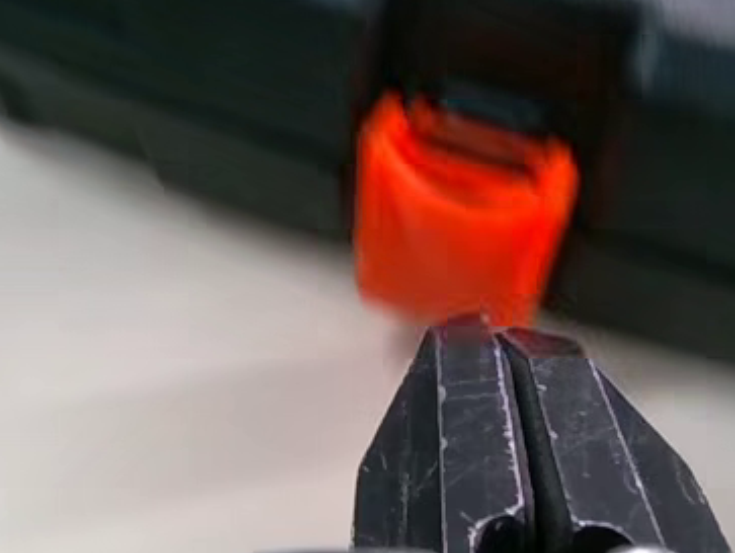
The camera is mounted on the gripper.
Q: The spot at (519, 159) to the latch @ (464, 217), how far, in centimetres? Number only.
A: 1.3
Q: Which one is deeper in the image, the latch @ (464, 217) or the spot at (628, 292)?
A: spot at (628, 292)
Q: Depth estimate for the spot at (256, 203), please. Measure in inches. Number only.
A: 6.0
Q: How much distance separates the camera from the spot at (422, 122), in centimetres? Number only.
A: 11.6
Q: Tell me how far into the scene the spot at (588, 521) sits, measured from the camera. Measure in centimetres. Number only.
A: 6.0
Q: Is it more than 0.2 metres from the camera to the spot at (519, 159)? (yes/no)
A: No.
